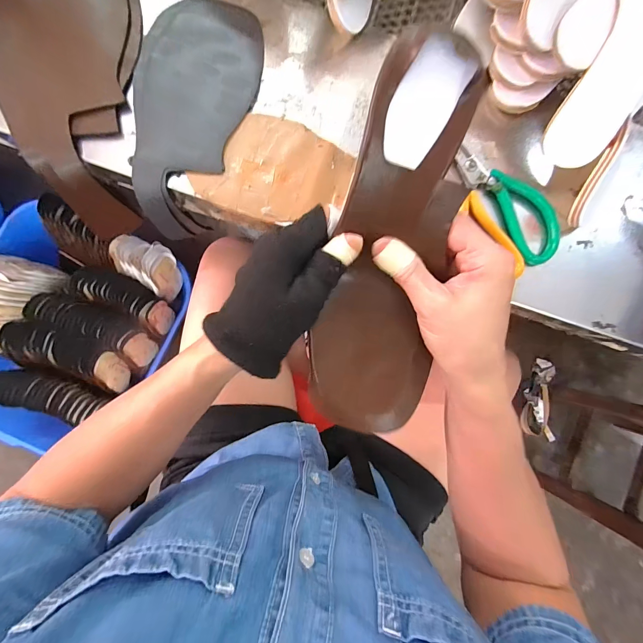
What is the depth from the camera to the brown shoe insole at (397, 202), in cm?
20.7
